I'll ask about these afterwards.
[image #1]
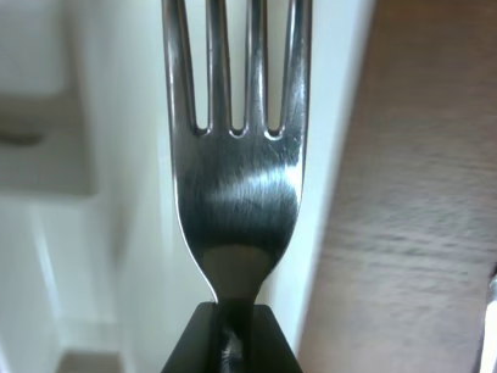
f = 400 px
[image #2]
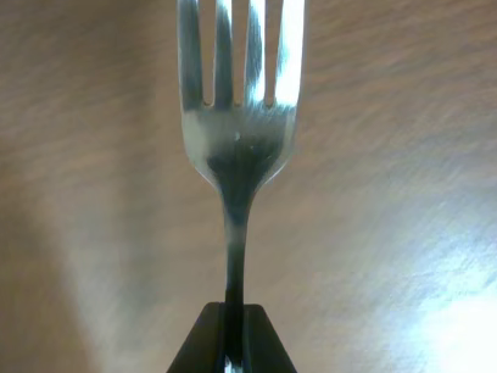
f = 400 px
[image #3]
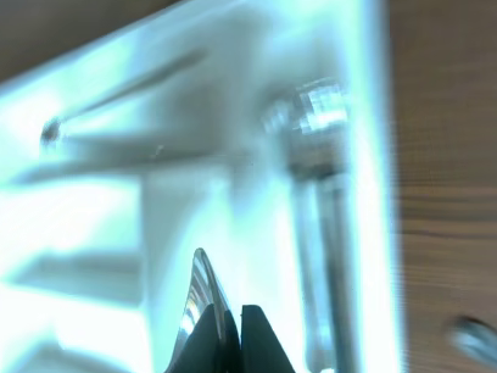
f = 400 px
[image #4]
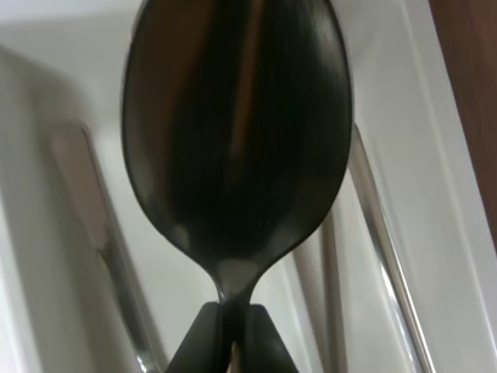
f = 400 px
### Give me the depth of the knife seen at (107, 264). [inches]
7.4

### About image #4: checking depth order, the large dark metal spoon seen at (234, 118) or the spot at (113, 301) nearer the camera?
large dark metal spoon seen at (234, 118)

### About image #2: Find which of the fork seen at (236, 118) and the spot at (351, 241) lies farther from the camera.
spot at (351, 241)

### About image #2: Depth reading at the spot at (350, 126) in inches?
6.0

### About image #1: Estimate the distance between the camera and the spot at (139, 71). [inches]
7.4

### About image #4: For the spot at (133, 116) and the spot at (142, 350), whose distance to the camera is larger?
spot at (142, 350)

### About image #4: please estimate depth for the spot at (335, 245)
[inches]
9.1

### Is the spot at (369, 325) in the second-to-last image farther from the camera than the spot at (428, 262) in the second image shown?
yes

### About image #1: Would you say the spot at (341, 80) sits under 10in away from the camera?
yes

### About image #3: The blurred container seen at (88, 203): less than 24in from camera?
yes

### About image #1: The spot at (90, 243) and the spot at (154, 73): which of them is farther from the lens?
spot at (90, 243)

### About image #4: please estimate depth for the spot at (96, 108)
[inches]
7.6

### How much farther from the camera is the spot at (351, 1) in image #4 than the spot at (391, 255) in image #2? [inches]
1.2

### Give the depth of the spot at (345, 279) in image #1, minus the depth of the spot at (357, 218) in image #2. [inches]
3.2

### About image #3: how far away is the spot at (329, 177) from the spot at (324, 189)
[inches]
0.3

